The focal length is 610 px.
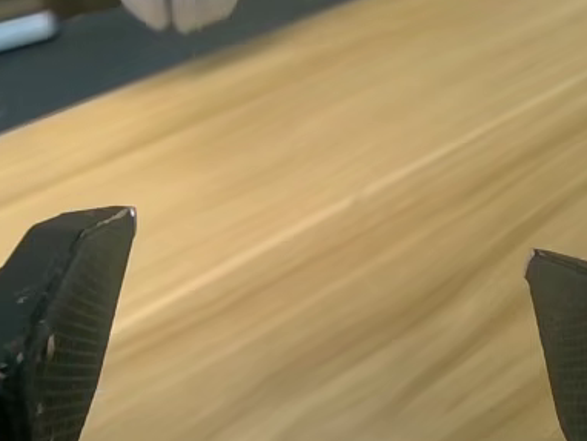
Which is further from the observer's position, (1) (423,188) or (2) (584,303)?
(1) (423,188)

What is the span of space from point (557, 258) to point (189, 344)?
5.33 inches

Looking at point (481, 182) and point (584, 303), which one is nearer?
point (584, 303)

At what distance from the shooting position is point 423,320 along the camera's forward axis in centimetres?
22.0

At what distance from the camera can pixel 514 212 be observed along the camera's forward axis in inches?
9.74

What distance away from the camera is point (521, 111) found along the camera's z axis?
0.275 meters

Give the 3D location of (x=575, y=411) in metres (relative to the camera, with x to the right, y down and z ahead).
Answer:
(0.042, 0.029, 0.091)

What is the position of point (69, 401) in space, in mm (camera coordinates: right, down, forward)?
(-28, 22, 74)

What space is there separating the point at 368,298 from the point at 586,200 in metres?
0.107

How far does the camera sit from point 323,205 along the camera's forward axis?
9.54 inches

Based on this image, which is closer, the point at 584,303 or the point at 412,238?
the point at 584,303

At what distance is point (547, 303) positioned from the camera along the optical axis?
0.339 feet

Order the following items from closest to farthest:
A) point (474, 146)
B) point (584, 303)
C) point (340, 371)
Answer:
1. point (584, 303)
2. point (340, 371)
3. point (474, 146)

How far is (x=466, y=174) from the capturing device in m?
0.256

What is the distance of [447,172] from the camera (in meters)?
0.256

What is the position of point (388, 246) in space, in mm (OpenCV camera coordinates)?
(36, 10, 235)

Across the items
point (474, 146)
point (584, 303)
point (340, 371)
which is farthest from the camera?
point (474, 146)

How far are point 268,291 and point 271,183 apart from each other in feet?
0.157

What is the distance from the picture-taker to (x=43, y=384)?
6.5 centimetres

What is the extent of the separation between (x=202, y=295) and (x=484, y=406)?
0.104 meters

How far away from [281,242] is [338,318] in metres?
0.037

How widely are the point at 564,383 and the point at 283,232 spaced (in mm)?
147

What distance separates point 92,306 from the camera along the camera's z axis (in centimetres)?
8.2
